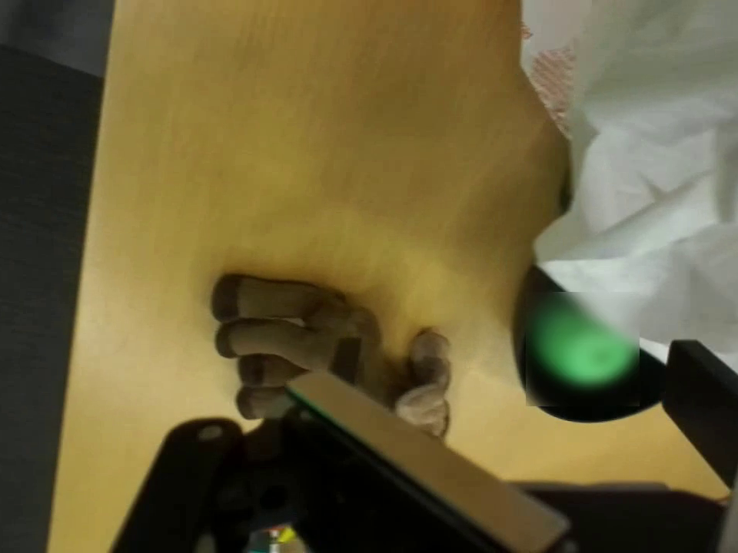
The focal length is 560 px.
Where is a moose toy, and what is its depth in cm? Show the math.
Location: (277, 339)
Endpoints: (215, 343), (450, 367)
Size in pixels = sqrt((450 - 215)^2 + (367 - 343)^2) = 236 px
Physical size: about 19.0 cm
Depth = focal length * physical size / size in pixels = 560 * 19.0 / 236 = 45.1 cm
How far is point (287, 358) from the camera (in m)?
0.418
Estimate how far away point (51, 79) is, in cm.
105.0
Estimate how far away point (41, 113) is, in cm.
107.6
